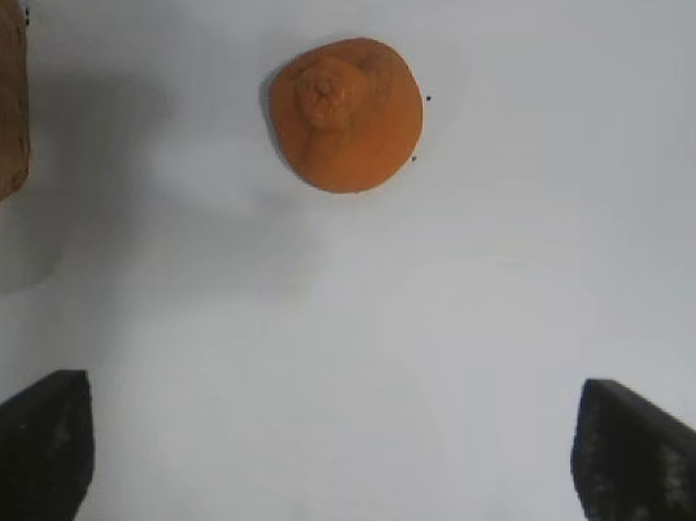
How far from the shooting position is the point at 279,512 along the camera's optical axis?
0.353 meters

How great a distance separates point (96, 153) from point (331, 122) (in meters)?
0.138

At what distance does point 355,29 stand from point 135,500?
278mm

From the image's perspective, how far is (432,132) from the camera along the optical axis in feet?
1.144

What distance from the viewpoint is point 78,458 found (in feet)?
0.376

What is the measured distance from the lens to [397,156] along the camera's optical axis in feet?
1.094

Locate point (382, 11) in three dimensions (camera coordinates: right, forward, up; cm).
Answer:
(1.9, 35.2, 13.3)

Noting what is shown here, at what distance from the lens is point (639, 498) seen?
0.335 feet

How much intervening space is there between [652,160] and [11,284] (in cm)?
34.6

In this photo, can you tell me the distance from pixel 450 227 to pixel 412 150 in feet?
0.145

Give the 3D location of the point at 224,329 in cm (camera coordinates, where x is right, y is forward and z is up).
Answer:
(-6.6, 35.6, -3.7)

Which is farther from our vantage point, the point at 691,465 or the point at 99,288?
the point at 99,288

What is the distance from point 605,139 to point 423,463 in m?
0.190

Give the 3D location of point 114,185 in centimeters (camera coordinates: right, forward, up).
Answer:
(-12.8, 36.3, 4.1)

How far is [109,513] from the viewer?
360mm

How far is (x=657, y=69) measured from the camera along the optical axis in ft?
1.114

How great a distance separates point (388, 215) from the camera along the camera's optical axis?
13.77 inches

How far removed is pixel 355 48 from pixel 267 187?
8.5 cm

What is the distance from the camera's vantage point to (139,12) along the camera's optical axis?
1.196ft

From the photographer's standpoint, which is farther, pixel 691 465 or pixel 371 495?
pixel 371 495
